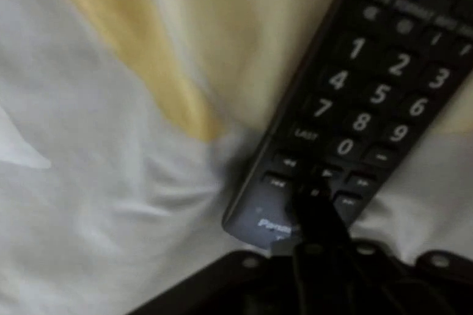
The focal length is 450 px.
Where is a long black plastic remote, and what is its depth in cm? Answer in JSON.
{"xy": [418, 16], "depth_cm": 12.5}
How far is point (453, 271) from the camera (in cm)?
11.4
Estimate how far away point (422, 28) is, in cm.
12.7
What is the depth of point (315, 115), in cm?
14.3
